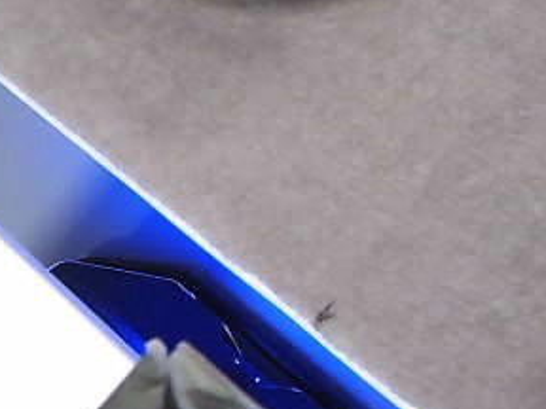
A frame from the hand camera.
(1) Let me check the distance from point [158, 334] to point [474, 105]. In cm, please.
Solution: 68.5
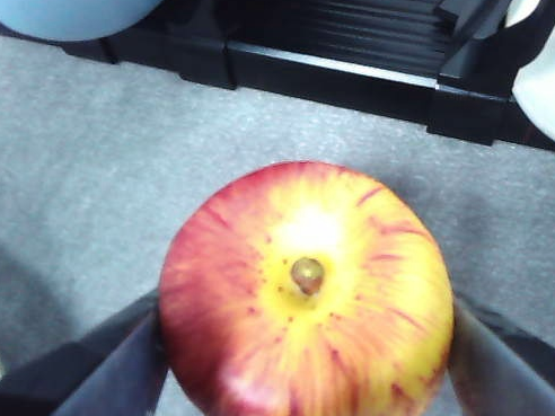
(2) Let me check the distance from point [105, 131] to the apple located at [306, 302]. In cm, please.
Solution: 13.9
